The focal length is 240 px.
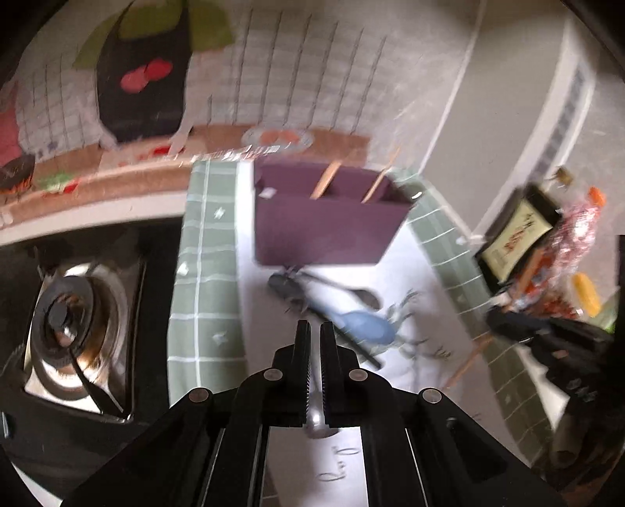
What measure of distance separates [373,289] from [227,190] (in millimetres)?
264

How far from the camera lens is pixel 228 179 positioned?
1.135 ft

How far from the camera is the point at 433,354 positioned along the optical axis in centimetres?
26.0

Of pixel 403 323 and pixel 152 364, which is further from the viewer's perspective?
pixel 403 323

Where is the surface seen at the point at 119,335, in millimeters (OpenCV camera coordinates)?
(-204, 76, 183)

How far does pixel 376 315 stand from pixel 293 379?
22.5 cm

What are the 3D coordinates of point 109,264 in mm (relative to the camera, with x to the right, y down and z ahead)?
(-256, 1, 221)

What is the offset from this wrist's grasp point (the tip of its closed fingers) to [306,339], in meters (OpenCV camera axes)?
(-0.003, -0.002, -0.029)

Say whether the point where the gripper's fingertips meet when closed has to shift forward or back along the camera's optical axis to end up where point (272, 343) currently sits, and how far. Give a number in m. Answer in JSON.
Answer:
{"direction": "forward", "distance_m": 0.106}

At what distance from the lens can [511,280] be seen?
1.048 ft

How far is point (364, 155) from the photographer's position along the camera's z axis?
16.38 inches

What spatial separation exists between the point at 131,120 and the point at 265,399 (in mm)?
418

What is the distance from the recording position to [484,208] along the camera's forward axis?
32.8cm

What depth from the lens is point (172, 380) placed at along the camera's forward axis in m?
0.17

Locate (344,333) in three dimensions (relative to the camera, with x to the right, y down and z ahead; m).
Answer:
(0.035, 0.079, 0.263)

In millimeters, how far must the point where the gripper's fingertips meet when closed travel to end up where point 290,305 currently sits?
143

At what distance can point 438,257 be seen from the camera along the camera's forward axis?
377 millimetres

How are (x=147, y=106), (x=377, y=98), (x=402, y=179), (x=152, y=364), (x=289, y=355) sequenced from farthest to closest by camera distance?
1. (x=402, y=179)
2. (x=377, y=98)
3. (x=147, y=106)
4. (x=152, y=364)
5. (x=289, y=355)

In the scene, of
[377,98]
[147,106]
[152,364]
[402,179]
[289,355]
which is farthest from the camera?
[402,179]

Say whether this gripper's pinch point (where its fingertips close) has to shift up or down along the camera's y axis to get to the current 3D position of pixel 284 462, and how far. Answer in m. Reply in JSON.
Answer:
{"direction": "down", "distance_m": 0.142}

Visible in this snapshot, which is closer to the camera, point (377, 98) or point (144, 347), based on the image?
point (144, 347)

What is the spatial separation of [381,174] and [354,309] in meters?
0.18

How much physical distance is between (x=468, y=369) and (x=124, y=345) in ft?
1.35

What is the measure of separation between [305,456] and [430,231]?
395mm

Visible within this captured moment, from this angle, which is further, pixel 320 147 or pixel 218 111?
pixel 320 147

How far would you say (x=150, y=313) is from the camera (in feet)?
0.71

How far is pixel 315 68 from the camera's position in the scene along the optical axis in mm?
271
